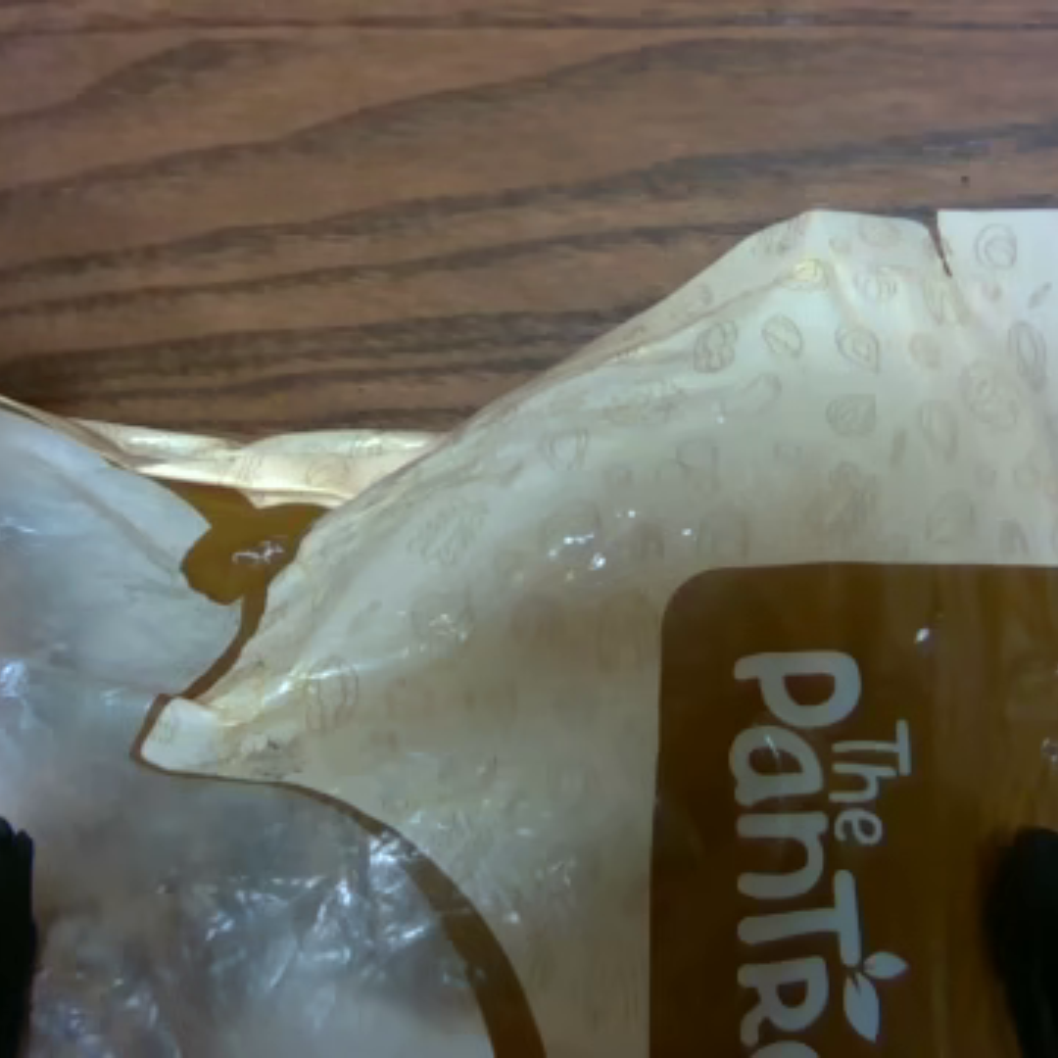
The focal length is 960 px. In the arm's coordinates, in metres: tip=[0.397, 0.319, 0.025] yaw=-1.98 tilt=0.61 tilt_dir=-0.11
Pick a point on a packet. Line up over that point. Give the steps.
Packet: at (518, 677)
Going straight down, the gripper lands at: (587, 824)
Error right in the image ≈ -0.003 m
Error up in the image ≈ 0.019 m
Image right, in the arm's axes = (cos(yaw), sin(yaw)) = (cos(-1.98), sin(-1.98)) = (-0.398, -0.917)
Image up, in the arm's axes = (-sin(yaw), cos(yaw)) = (0.917, -0.398)
Move = error right * image right + error up * image up = -0.003 * (-0.398, -0.917) + 0.019 * (0.917, -0.398) = (0.019, -0.005) m
Goal = tip + move = (0.397, 0.319) + (0.019, -0.005) = (0.416, 0.314) m
Length of the move = sqrt(0.019^2 + (-0.005)^2) = 0.01965 m
Lined up to begin with (within 0.02 m)? 0.01965 < 0.02, so yes
